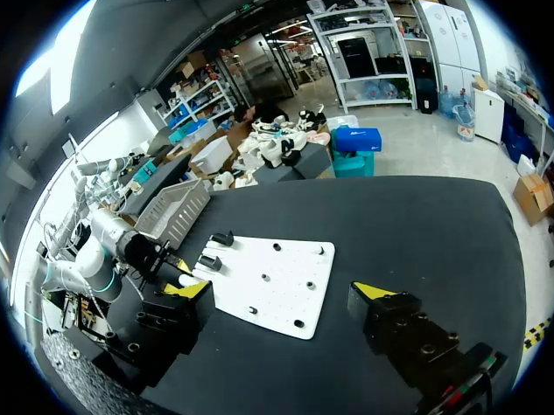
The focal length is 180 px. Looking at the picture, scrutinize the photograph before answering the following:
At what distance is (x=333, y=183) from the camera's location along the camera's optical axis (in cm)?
40.3

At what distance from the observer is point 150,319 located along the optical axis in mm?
55

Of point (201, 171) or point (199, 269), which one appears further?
point (201, 171)

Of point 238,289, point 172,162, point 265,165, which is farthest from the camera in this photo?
point 172,162

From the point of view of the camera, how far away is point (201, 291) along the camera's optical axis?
0.275 feet

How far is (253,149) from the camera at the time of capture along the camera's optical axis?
1.076m

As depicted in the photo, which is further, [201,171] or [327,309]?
[201,171]

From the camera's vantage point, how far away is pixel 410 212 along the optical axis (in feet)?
0.874

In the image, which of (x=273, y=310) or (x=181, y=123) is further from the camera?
(x=181, y=123)

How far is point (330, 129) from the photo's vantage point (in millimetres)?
1344

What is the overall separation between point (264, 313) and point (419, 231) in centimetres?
28.4

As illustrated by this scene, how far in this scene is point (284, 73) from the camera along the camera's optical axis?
4244 mm

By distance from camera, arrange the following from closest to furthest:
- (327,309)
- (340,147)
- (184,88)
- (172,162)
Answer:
1. (327,309)
2. (340,147)
3. (172,162)
4. (184,88)

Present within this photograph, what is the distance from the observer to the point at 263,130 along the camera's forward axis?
3.862 ft

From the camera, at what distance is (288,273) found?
28.4 centimetres

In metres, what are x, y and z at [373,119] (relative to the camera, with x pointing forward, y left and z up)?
(2.123, -1.332, 1.261)

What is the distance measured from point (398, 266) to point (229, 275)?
29.6cm

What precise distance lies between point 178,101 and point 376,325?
4.963 metres

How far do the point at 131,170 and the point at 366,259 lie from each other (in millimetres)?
2297

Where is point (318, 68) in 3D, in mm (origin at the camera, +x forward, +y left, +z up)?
(4316, -1193, 4233)

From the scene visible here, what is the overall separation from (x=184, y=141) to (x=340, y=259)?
2.969m

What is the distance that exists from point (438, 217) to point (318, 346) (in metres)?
0.287

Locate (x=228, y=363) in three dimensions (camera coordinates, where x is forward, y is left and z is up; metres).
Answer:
(0.210, 0.081, -0.251)
